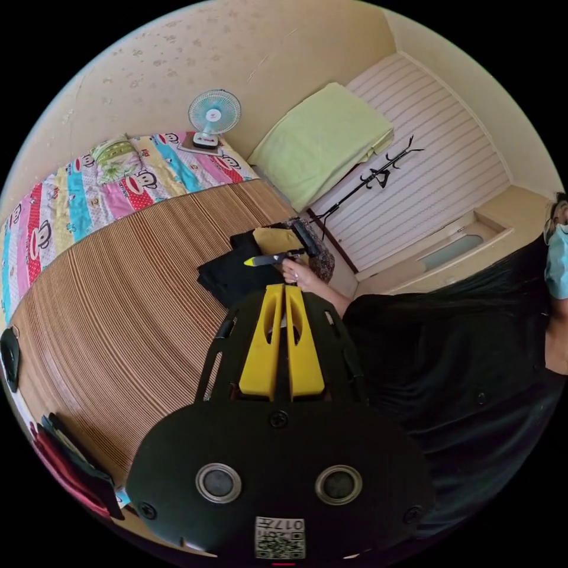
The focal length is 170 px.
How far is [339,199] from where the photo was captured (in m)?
2.241

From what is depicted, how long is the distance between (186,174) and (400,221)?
2.581 m

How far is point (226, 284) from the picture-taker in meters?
0.713

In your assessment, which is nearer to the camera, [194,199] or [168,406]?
[168,406]

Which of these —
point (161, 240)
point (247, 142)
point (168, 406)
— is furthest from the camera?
point (247, 142)

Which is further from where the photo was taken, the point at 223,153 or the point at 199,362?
the point at 223,153

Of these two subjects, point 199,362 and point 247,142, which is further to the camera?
point 247,142

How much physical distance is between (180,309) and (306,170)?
83.70 inches

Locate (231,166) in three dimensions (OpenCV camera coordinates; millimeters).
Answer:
(-420, -954, 1050)

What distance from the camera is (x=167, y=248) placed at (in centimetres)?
62.5

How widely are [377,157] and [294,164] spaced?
1.168 m

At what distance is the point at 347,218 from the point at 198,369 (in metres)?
2.655

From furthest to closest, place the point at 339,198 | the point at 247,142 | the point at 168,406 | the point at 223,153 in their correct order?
the point at 339,198
the point at 247,142
the point at 223,153
the point at 168,406

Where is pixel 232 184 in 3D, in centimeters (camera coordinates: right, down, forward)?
(-37.1, -72.8, 98.9)

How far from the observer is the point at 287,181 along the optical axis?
196.2cm

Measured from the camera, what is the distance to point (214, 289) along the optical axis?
0.678 m

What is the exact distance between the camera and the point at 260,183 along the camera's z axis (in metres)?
1.165

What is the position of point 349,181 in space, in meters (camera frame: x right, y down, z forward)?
(0.922, -1.554, 2.020)

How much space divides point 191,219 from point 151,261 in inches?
12.23

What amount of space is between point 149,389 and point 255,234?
0.869 meters

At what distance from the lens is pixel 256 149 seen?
1.674 meters

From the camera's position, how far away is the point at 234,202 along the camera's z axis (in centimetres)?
94.6

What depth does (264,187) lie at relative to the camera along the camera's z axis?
1.175 metres
